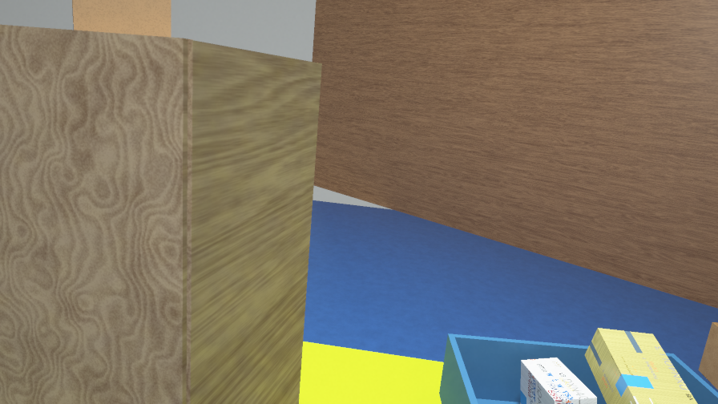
Question: How far is it from point [295, 200] over to point [287, 211] (cm)? Tell me briefly.
Answer: Just about 2.0 cm.

Question: Given point [673, 361] and point [295, 200], return the one farther from the camera. Tell me briefly.
Answer: It would be point [673, 361].

Question: Give me the depth of point [287, 211]. Measure in cm. Tell me briefly.
Answer: Approximately 48.0 cm.

